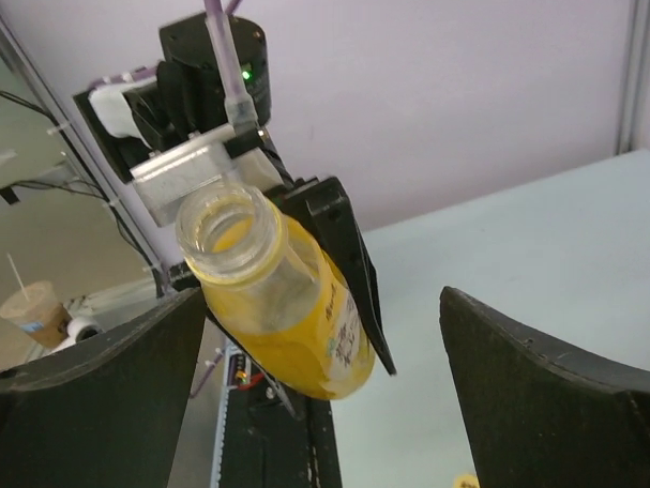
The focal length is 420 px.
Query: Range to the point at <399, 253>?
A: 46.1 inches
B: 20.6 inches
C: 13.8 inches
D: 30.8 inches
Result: D
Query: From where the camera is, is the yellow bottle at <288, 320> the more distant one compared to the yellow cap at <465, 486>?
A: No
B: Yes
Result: A
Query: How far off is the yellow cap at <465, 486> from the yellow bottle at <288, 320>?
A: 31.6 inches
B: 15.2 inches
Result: B
